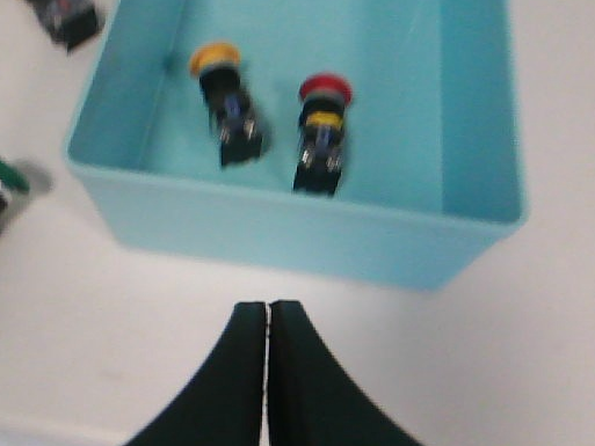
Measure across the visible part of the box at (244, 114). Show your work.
Real span ≈ 24.0 cm
Endpoints: (78, 114), (514, 114)
Span in the image = 514 − 78 = 436 px
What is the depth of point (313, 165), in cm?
38.4
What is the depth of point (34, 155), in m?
0.42
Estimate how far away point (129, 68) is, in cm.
37.7
